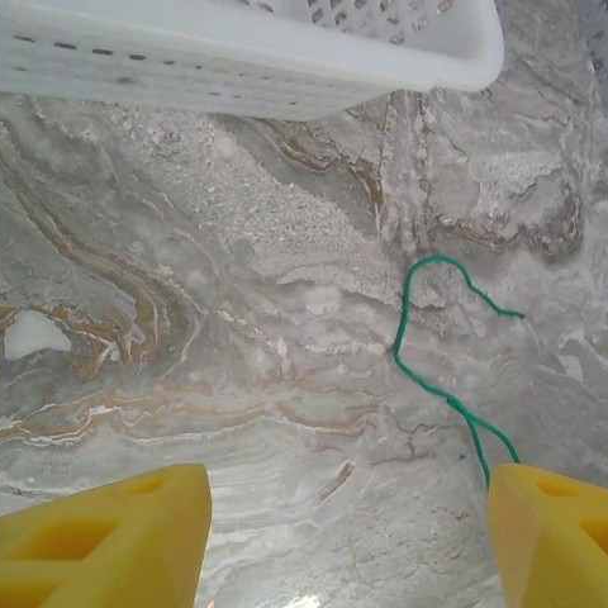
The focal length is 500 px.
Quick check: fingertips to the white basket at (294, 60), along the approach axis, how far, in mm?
98 mm in the pointing direction.
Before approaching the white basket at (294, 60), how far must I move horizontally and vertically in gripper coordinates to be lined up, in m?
The gripper should go 0.017 m to the left and 0.074 m up.
